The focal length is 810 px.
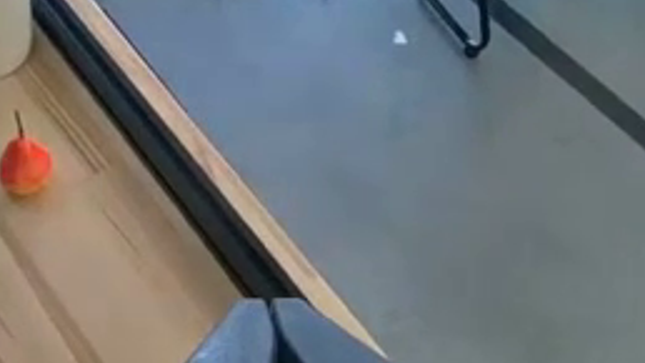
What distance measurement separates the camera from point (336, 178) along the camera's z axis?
5.362 ft

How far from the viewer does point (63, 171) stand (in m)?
0.47

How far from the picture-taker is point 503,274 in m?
1.58

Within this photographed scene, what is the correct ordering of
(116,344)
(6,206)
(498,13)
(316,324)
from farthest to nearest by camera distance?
(498,13) → (6,206) → (116,344) → (316,324)

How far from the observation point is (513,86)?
190.3 centimetres

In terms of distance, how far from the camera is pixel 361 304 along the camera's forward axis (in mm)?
1475

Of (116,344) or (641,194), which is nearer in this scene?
(116,344)

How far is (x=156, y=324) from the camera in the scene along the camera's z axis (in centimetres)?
42.3

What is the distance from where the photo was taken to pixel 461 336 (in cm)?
147.7

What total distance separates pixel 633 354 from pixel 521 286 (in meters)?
0.22

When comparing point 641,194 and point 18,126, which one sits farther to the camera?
point 641,194

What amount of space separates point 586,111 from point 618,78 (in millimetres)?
154

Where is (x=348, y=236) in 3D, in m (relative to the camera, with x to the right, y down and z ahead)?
(0.044, 0.104, 1.556)

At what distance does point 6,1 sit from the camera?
46.4cm

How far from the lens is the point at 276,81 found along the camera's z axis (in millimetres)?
1765

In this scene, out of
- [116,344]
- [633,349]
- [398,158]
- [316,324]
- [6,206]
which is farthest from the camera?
[398,158]

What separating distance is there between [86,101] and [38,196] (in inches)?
3.12

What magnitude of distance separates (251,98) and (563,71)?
0.75 meters

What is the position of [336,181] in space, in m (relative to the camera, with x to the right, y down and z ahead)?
(0.021, 0.000, 1.630)

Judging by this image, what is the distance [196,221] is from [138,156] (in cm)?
6.0

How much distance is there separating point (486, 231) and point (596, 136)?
0.40 m

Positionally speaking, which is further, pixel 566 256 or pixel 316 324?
pixel 566 256

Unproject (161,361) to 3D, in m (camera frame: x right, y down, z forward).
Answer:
(-0.084, 0.093, 0.412)
